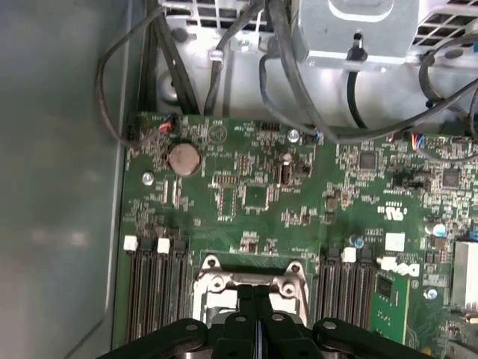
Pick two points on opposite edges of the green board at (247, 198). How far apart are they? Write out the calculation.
Actual size: about 23.0 cm
Opposite edges: (125, 164), (452, 256)
Size in the image = sqrt((452 - 125)^2 + (256 - 164)^2) = 340 px
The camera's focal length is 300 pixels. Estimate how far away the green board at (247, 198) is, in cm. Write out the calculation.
Depth = focal length * actual size / size in the image = 300 * 23.0 / 340 = 20.3 cm
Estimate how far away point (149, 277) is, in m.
0.194
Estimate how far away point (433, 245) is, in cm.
19.7
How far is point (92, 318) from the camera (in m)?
0.172
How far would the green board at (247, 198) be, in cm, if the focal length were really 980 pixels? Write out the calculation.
Depth = focal length * actual size / size in the image = 980 * 23.0 / 340 = 66.3 cm
